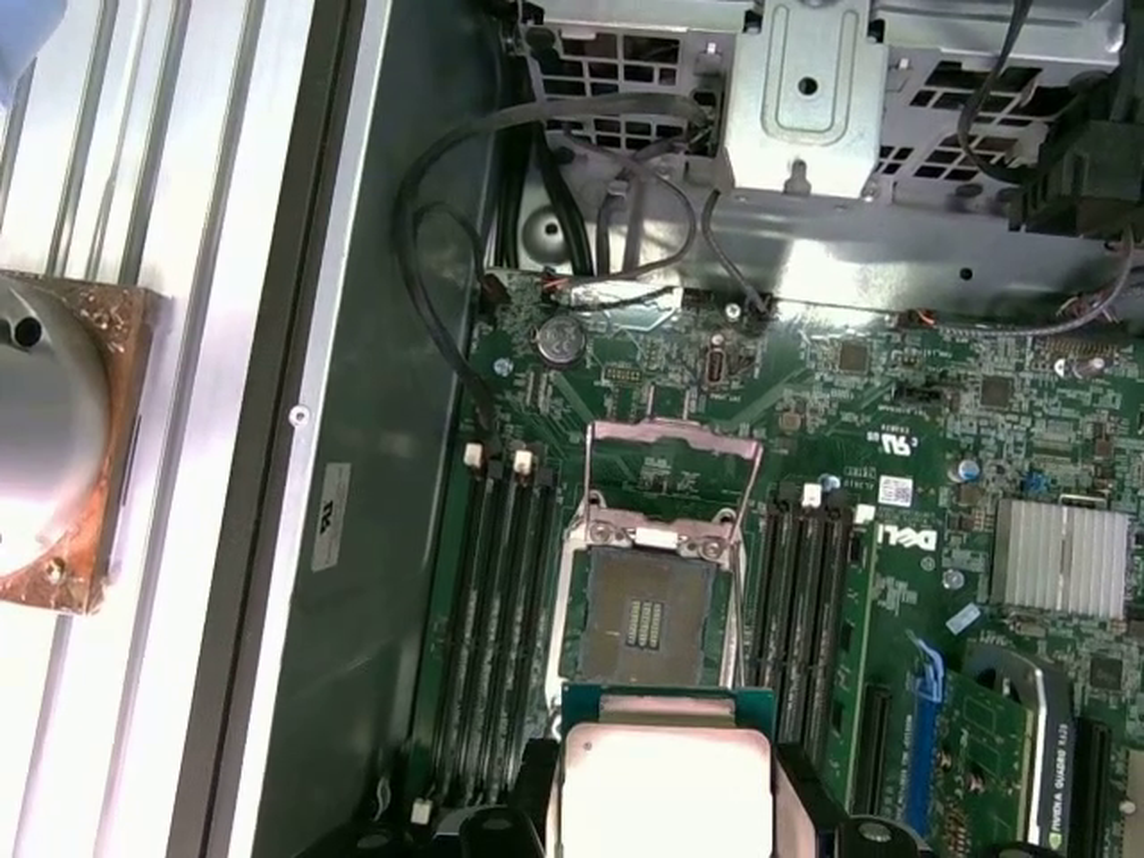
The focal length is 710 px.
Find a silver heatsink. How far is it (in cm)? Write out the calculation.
Pixel: (1062, 555)
Edge pixels: (1054, 610), (1067, 507)
Apparent span = √((1067 − 1054)² + (610 − 507)²) = 104 px
True span ≈ 4.0 cm
Depth = focal length × true span ÷ apparent span = 710 × 4.0 ÷ 104 = 27.3 cm
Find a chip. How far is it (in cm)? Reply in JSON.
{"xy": [994, 388], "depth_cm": 29.1}
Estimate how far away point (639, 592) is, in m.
0.293
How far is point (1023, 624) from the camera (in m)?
0.281
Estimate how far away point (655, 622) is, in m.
0.291
